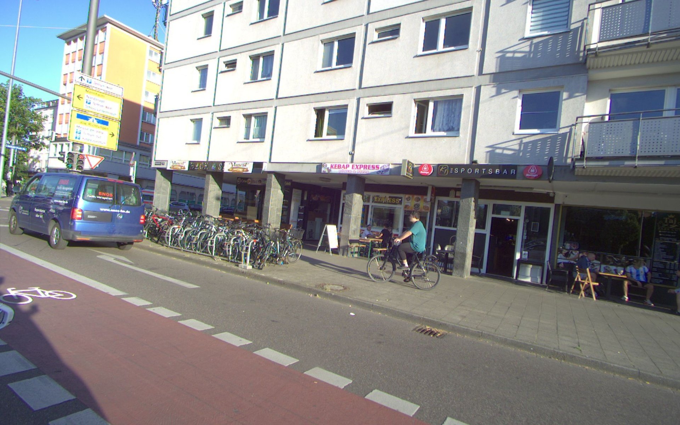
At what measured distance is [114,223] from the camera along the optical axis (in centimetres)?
925

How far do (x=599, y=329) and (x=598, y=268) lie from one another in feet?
14.6

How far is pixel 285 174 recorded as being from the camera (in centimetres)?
1615

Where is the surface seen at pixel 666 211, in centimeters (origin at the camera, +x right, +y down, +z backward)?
(981, -31, -1057)

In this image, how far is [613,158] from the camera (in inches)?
342

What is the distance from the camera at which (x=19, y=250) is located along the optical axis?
324 inches

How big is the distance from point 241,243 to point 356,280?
322 centimetres

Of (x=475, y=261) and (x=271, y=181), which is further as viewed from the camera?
(x=271, y=181)

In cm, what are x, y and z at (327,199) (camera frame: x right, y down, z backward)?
(-83, -125, -2009)

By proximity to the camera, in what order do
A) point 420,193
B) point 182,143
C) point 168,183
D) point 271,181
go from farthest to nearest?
1. point 168,183
2. point 182,143
3. point 271,181
4. point 420,193

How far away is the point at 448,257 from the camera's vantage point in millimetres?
11803

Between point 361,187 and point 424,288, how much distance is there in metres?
6.24

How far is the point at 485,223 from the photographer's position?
1321 cm

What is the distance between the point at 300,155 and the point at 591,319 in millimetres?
11309

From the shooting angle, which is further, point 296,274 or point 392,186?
point 392,186

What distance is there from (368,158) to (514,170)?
16.4ft

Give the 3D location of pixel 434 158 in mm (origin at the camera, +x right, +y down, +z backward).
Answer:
(3141, -2081, -11809)

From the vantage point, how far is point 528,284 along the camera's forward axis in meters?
11.6

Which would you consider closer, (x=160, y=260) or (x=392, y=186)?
(x=160, y=260)

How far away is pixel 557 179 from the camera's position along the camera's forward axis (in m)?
9.89

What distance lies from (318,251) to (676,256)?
38.1 feet

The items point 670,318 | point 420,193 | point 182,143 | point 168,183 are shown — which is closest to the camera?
point 670,318

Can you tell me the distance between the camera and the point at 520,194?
12672mm
